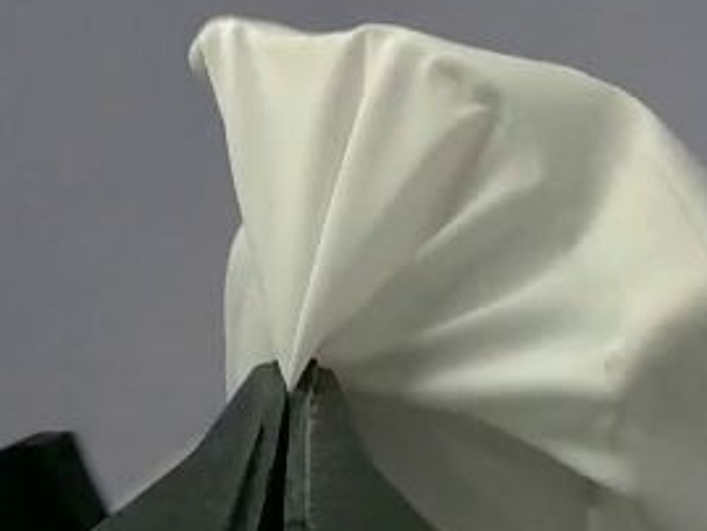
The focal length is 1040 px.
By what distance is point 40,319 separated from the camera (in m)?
0.876

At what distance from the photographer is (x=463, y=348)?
159mm

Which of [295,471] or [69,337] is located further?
[69,337]

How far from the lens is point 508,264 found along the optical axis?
6.54 inches

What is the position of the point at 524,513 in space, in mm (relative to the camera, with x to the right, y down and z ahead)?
(27, 39, 163)

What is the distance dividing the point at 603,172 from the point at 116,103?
2.528 ft

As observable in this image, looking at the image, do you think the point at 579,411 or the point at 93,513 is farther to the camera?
the point at 93,513

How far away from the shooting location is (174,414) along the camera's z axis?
968 mm

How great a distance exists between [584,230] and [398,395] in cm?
4.2

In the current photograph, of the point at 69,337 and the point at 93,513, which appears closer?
the point at 93,513

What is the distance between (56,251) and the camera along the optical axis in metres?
0.876

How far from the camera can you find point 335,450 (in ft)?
0.348

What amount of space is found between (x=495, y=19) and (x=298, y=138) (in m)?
0.714

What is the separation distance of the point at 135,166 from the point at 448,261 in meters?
0.784

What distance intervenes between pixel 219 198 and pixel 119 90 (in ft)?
0.460

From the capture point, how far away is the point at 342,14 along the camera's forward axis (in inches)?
39.32

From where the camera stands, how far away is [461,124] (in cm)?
16.7

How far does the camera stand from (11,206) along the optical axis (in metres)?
0.848

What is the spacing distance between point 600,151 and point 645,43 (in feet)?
2.010

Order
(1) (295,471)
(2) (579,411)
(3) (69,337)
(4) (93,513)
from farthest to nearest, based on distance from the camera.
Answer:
(3) (69,337) > (4) (93,513) > (2) (579,411) > (1) (295,471)

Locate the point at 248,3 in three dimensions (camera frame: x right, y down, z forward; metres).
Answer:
(-0.099, -0.244, 0.961)

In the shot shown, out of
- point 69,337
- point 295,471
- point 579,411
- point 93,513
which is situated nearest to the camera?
point 295,471

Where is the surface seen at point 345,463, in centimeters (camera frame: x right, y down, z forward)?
(-0.1, 2.0, 10.3)
